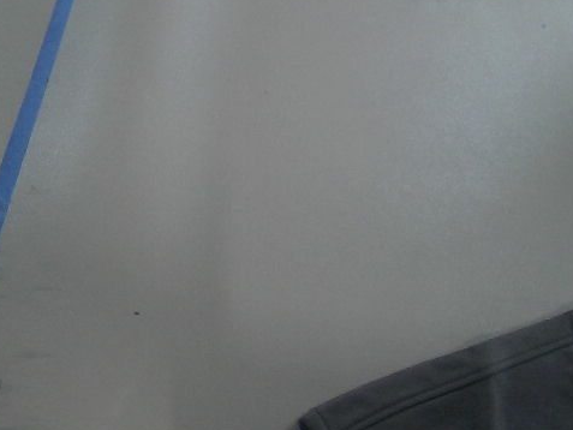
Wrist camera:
Checking the surface at 511,39 against the surface at 114,171, the one with less depth is the surface at 114,171.
The surface at 445,387 appears at a camera distance of 10.0 in.
From the viewpoint of this photo, the surface at 77,33 is 12.2 in away.
The distance between the lens and the surface at 25,69 is 11.7 in.
Along the camera's viewing axis, the surface at 13,288 is 9.9 in out.
